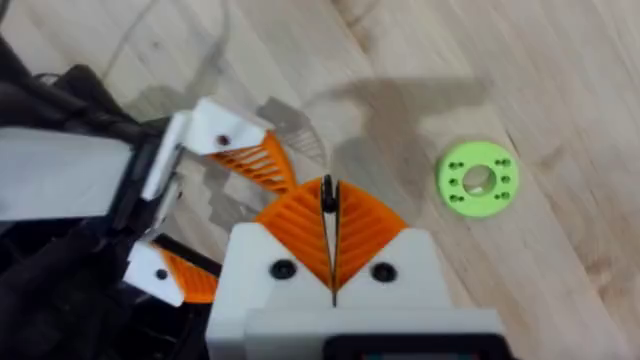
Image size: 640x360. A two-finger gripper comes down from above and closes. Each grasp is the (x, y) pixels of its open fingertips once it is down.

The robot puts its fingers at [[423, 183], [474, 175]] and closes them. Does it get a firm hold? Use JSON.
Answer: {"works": true}

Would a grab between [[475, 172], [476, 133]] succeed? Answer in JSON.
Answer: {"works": true}

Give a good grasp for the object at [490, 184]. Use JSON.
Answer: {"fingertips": [[433, 157], [513, 152]]}

